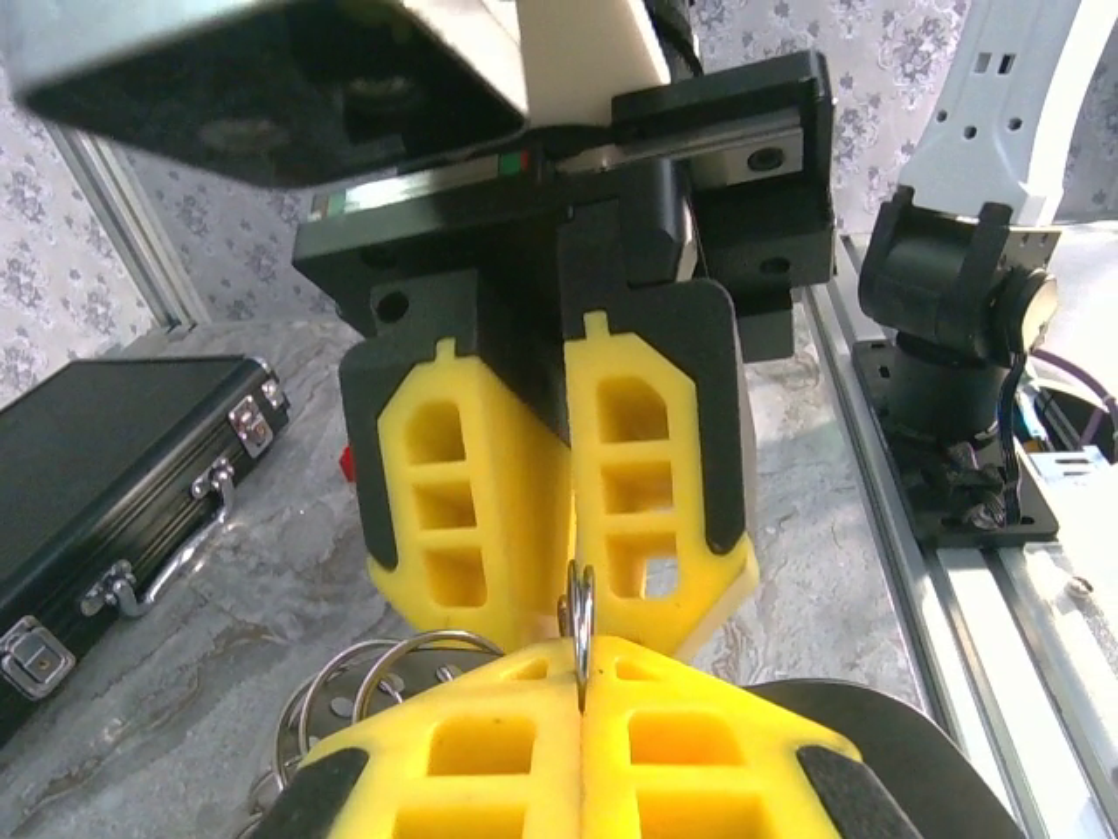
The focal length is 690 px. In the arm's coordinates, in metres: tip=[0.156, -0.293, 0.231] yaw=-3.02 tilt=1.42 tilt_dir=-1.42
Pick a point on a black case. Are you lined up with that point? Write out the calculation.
Black case: at (126, 453)
Going straight down, the gripper lands: below the image
Gap right in the image ≈ -0.313 m
Gap up in the image ≈ 0.287 m
Image right, in the arm's axes = (cos(yaw), sin(yaw)) = (cos(-3.02), sin(-3.02)) = (-0.993, -0.121)
Image up, in the arm's axes = (-sin(yaw), cos(yaw)) = (0.121, -0.993)
Move = gap right · image right + gap up · image up = -0.313 · (-0.993, -0.121) + 0.287 · (0.121, -0.993) = (0.346, -0.247) m
New position = tip + move = (0.156, -0.293) + (0.346, -0.247) = (0.502, -0.540) m
Length of the move = √(0.346² + (-0.247)²) = 0.425 m
Lined up (within 0.02 m)? 0.425 ≥ 0.02, so no
